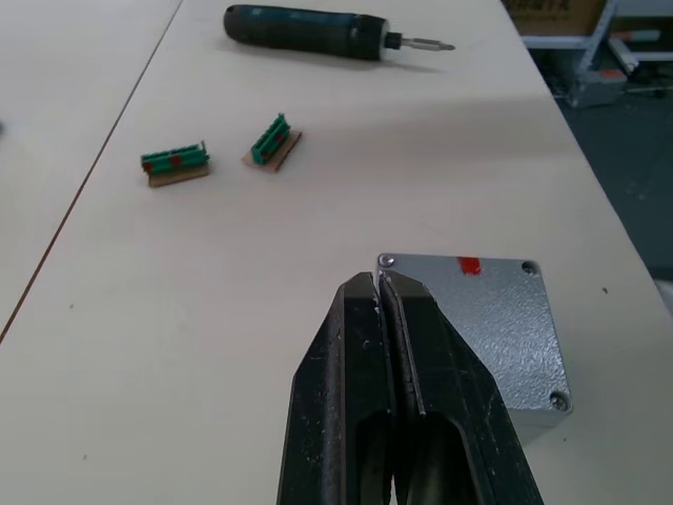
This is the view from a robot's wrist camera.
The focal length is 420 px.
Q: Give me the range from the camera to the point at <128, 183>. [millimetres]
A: I'd estimate 303 millimetres.
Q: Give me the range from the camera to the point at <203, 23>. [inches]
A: Somewhere near 18.3 inches.
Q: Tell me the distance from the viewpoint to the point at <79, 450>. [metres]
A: Around 0.191 metres.
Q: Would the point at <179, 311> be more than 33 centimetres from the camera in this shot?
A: nope
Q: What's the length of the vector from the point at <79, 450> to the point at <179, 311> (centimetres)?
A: Estimated: 8.0 centimetres.
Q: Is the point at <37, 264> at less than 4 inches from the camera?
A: nope
